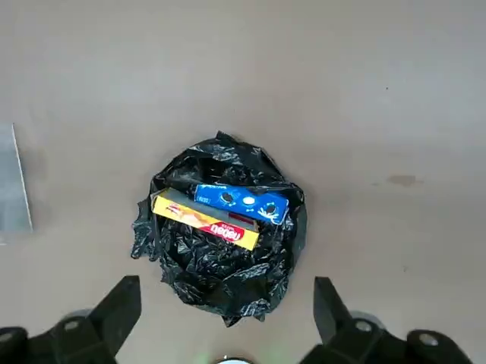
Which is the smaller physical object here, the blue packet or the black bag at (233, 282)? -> The blue packet
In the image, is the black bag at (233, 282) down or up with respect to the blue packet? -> Down
